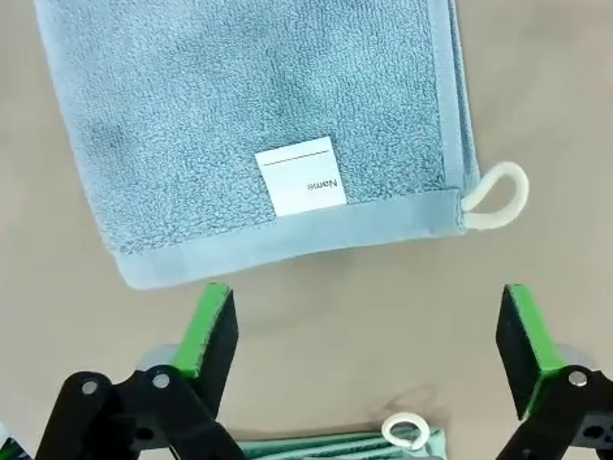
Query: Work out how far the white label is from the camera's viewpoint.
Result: 0.199 m.
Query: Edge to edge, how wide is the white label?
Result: 0.031 m.
